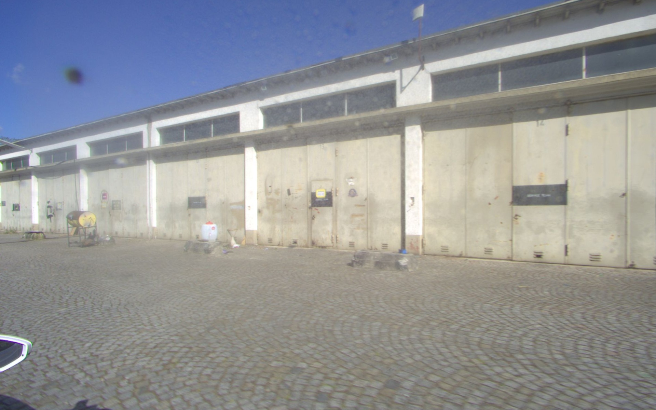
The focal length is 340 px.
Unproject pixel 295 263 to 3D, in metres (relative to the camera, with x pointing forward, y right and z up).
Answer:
(8.43, -0.83, -1.25)

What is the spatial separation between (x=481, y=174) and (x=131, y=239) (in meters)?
13.8

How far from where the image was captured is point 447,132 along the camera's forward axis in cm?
895

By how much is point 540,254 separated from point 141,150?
1581 cm

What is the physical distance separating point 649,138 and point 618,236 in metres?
2.03

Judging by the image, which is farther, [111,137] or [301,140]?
[111,137]

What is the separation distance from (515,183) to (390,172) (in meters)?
3.20

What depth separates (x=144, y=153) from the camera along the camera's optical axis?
50.8ft

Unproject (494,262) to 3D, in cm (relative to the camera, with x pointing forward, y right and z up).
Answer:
(826, 408, -121)

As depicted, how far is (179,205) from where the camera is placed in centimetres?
1444

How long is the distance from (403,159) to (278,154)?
14.7 ft

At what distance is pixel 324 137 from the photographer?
10846 millimetres

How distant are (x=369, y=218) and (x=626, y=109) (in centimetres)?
635

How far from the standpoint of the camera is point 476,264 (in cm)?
815

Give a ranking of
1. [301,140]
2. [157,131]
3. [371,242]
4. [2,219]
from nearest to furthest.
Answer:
[371,242] → [301,140] → [157,131] → [2,219]

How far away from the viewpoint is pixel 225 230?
13.1 m

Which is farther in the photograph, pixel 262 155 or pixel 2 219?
pixel 2 219

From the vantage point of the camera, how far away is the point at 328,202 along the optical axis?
10.8 meters

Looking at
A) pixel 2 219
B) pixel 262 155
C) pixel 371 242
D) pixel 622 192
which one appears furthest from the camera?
pixel 2 219

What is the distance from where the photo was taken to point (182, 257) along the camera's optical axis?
944 centimetres

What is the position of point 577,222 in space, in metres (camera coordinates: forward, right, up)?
(7.60, 5.65, -0.26)

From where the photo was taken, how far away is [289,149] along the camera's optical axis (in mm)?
11533

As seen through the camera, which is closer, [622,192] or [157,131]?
[622,192]
